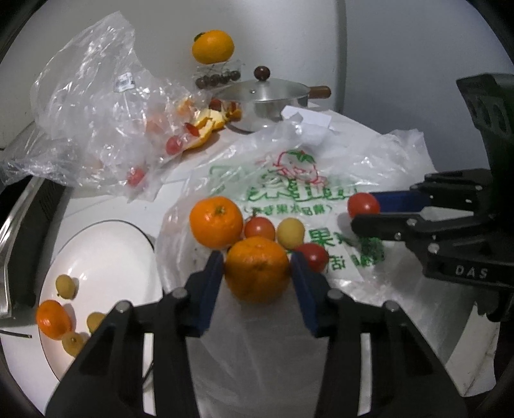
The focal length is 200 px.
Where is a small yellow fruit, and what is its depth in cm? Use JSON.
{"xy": [291, 232], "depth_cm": 15.1}
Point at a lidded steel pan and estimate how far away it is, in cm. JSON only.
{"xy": [267, 96], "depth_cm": 27.2}
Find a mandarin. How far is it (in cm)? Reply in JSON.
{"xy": [257, 270], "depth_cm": 11.0}
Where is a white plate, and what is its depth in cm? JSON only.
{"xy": [106, 251], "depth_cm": 15.5}
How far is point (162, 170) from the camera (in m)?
0.249
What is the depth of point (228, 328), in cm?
11.8
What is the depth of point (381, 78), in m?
0.339
